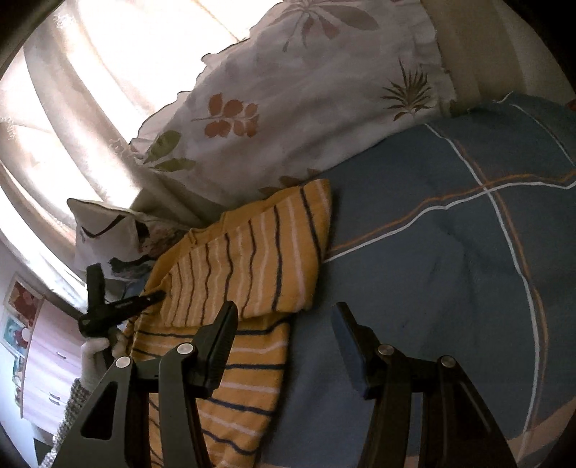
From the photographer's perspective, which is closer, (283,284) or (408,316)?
(408,316)

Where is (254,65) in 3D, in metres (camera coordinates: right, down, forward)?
(-0.037, -0.210, 0.193)

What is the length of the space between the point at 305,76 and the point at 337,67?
3.9cm

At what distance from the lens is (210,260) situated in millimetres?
319

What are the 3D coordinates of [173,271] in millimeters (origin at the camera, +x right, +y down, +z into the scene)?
(-220, 52, 387)

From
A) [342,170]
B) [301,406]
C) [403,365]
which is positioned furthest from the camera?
[342,170]

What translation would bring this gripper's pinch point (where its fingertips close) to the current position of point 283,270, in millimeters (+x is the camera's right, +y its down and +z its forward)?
(-4, -12, 87)

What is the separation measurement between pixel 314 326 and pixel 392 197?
149 mm

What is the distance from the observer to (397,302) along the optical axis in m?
0.149

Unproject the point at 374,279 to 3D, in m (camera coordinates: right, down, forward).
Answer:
(0.073, 0.029, 0.173)

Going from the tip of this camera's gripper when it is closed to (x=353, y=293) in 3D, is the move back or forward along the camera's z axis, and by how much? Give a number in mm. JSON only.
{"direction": "forward", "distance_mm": 48}

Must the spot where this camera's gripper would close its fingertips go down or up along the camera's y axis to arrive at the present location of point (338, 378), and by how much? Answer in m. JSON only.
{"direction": "down", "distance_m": 0.069}

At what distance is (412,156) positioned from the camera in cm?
21.3

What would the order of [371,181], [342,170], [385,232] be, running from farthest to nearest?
[342,170] → [371,181] → [385,232]

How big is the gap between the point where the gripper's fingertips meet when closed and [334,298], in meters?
0.072

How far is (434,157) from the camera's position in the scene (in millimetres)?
191

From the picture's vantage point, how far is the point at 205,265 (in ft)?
1.059

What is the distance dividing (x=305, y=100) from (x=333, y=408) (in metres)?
0.316

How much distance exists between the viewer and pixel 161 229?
0.463m

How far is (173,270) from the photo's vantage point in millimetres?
388

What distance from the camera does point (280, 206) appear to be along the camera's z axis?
0.277m

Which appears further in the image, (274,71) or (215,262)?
(215,262)

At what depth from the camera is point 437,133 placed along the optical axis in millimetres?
202

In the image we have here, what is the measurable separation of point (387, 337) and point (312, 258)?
101 millimetres

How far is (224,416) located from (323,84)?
381 millimetres

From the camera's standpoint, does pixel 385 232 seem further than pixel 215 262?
No

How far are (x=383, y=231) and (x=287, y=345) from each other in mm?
137
